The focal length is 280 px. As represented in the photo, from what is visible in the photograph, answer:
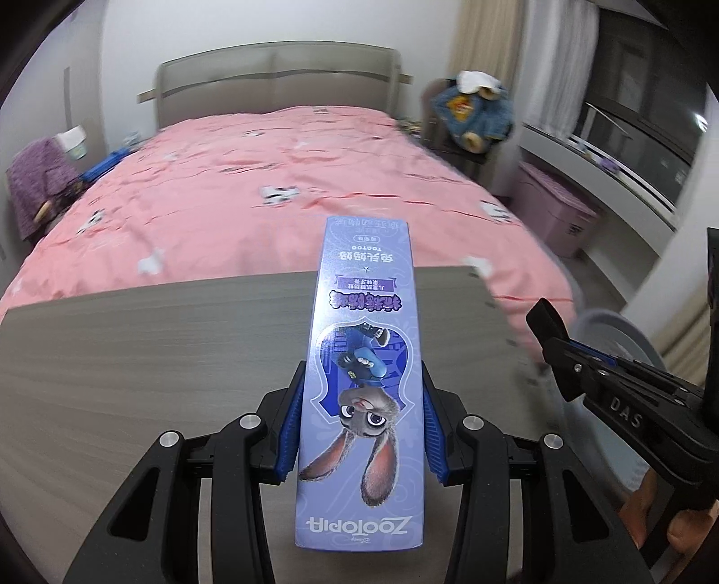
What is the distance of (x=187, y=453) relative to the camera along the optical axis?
0.064 metres

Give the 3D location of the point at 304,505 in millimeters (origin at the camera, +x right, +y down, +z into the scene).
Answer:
(-18, 64, 71)

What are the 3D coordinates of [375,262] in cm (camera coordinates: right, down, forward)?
(0.7, -2.0, 12.4)

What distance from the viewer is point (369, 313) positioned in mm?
110

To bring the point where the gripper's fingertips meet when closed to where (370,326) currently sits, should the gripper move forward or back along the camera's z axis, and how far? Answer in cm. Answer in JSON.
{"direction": "back", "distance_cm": 2.3}

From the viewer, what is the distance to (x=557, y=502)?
4.1 cm

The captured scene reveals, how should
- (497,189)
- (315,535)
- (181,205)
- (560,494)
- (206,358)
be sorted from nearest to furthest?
(560,494), (315,535), (206,358), (181,205), (497,189)

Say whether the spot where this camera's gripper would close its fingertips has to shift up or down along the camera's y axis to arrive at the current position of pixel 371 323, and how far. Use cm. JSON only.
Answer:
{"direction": "up", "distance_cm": 2.8}

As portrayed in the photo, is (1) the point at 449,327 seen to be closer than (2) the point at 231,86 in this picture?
Yes

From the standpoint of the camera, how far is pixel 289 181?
58.3 centimetres

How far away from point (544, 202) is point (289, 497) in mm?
2052

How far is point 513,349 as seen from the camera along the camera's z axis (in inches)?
9.46

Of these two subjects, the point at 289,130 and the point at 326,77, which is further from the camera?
the point at 326,77

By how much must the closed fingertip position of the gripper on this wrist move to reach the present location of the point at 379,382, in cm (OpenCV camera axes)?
(0.7, -0.8, -3.5)

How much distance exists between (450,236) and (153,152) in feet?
4.574

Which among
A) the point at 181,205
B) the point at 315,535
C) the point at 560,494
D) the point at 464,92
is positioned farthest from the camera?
the point at 464,92

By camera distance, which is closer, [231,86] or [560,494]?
[560,494]

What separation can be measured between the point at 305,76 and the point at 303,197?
1741 millimetres

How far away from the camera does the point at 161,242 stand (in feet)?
1.255

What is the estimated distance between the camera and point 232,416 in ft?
0.563

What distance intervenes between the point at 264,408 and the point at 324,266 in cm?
6.5

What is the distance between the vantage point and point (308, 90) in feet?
5.035

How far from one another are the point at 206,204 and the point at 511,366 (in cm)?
59.5

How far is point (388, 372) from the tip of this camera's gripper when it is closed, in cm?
3.6

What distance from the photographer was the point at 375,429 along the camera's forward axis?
87 mm

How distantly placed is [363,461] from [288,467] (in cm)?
2.5

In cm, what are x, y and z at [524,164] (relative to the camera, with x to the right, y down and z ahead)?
(125.9, -109.4, 164.9)
